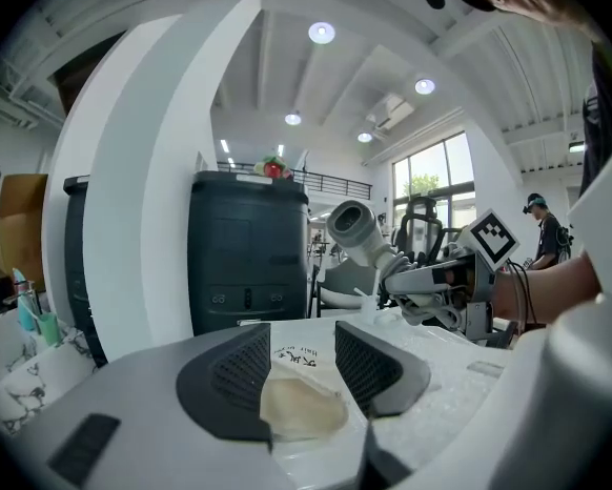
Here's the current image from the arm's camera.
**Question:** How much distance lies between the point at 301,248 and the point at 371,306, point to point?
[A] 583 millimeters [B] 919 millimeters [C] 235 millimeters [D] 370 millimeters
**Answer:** D

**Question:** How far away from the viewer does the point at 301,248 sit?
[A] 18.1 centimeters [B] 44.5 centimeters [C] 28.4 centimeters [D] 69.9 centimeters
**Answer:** D

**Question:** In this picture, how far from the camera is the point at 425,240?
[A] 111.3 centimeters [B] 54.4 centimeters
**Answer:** A

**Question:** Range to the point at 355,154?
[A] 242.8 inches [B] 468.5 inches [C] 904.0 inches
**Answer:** A

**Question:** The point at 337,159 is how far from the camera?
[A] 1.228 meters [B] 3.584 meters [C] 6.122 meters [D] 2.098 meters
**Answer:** C

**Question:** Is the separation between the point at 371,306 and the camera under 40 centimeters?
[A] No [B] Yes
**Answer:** A

